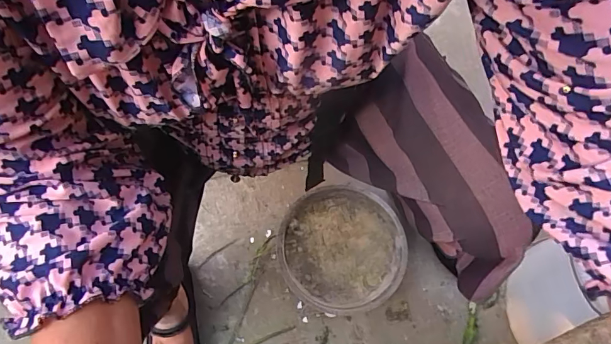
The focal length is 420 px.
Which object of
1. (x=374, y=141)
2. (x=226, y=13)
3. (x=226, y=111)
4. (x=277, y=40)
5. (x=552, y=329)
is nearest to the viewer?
(x=226, y=13)

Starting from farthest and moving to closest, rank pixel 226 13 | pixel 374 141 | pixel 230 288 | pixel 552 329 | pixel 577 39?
pixel 230 288, pixel 552 329, pixel 374 141, pixel 226 13, pixel 577 39

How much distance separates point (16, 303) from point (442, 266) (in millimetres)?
704

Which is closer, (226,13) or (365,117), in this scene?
(226,13)

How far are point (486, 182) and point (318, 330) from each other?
0.478 meters

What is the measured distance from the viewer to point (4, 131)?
9.59 inches

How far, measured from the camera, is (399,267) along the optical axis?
0.730 meters

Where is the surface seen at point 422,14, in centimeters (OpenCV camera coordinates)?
(6.5, -8.7, 23.4)

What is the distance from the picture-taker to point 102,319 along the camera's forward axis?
0.254m

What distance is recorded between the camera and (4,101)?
0.234m

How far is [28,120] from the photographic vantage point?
0.252 meters

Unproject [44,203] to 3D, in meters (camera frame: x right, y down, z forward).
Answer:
(-0.174, 0.021, 0.274)

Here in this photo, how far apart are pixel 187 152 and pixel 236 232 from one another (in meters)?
0.382

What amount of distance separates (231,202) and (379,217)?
289 millimetres

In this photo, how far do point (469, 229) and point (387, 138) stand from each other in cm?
12.2

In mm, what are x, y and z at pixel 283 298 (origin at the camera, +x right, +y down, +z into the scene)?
(-40, 233, 757)

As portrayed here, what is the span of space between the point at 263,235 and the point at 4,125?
0.586 meters

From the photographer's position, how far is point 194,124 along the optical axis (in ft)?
1.237

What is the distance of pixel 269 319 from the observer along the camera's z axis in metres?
0.746

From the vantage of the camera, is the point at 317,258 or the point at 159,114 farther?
the point at 317,258

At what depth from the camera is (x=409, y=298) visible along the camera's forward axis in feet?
2.534

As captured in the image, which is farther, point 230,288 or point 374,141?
point 230,288

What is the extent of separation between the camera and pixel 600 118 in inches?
8.52
